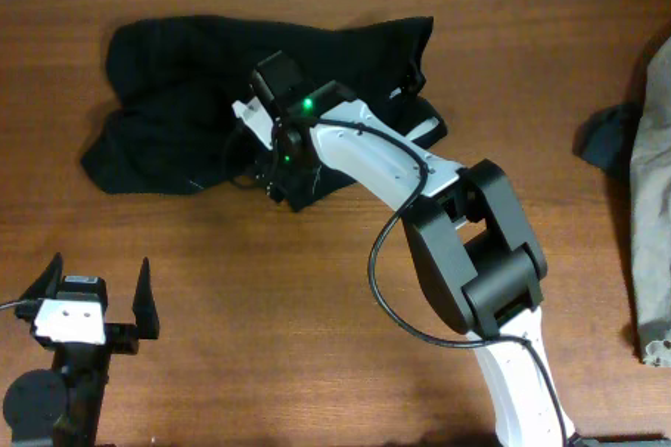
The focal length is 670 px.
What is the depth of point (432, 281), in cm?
57.1
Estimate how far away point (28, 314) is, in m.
0.706
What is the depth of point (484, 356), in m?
0.616
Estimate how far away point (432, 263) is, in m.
0.548
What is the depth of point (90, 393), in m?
0.673
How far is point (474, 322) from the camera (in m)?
0.555
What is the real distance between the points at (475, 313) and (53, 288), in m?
0.465
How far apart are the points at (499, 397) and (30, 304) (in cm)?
48.2
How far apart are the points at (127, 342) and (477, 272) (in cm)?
37.4
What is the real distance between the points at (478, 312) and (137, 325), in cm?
36.3
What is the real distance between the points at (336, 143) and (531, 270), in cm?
21.6
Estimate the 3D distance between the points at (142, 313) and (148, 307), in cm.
1.2
